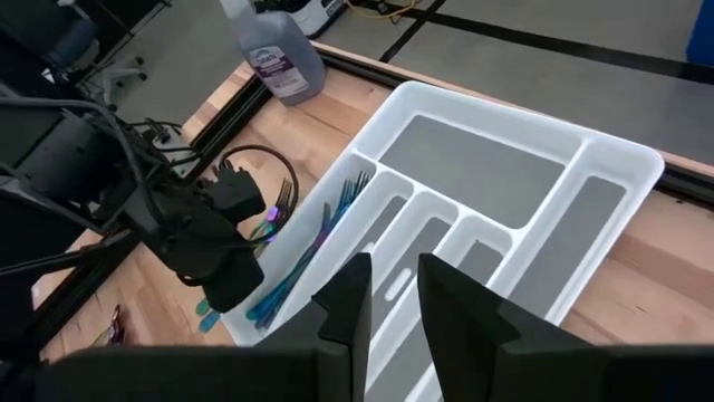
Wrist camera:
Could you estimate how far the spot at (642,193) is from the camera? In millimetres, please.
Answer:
It's roughly 308 mm from the lens.
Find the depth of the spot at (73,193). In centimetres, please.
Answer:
Depth: 29 cm.
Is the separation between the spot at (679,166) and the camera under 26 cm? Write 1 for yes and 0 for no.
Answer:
0
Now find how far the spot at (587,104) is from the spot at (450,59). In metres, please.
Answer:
About 0.67 m apart.
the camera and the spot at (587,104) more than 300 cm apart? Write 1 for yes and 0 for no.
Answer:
0
